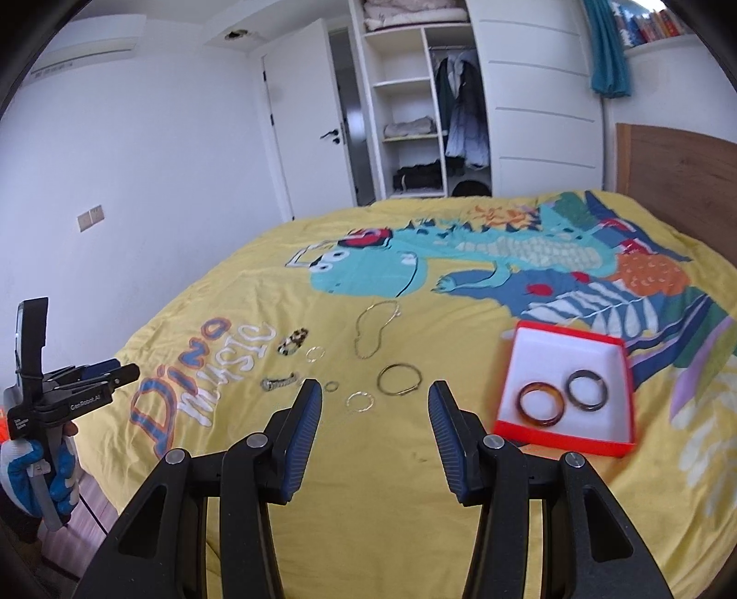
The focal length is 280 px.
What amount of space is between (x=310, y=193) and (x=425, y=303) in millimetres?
1988

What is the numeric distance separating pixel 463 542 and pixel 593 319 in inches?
18.34

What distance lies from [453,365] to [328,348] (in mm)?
228

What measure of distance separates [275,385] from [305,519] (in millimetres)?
246

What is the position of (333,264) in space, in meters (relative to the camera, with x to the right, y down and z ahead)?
(-0.122, -0.145, 0.817)

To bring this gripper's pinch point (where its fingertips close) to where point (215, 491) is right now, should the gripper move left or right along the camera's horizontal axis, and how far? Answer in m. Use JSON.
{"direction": "left", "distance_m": 0.048}

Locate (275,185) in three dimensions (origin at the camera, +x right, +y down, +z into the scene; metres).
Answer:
(-0.917, -1.188, 2.327)

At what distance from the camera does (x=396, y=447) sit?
33.5cm

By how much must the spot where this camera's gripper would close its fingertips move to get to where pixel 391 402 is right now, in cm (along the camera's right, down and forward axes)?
(2.3, 9.1, 27.0)

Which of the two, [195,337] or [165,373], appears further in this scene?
[195,337]

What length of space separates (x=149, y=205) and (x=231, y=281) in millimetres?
1068

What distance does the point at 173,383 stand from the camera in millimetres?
468

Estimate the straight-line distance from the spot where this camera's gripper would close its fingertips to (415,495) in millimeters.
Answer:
227

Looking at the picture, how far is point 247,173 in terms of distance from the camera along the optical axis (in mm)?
1987

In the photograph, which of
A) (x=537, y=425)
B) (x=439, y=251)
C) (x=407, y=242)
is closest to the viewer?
(x=537, y=425)

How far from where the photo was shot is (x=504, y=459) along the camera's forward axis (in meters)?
0.068

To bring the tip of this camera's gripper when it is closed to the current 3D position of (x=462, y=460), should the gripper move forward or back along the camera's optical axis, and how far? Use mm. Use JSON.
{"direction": "back", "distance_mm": 56}

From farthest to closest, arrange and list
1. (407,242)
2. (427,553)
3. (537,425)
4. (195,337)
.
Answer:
(407,242) → (195,337) → (537,425) → (427,553)

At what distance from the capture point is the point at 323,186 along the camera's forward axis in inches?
80.80

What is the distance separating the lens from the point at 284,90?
1699 millimetres

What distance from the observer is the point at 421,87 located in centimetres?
139.8

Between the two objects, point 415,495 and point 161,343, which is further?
point 161,343

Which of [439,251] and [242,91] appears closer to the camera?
[439,251]

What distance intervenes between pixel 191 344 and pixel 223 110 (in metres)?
2.072

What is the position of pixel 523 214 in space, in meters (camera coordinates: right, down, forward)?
(0.578, -0.391, 0.951)

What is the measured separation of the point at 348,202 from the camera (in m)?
1.990

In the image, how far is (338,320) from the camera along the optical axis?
0.587 m
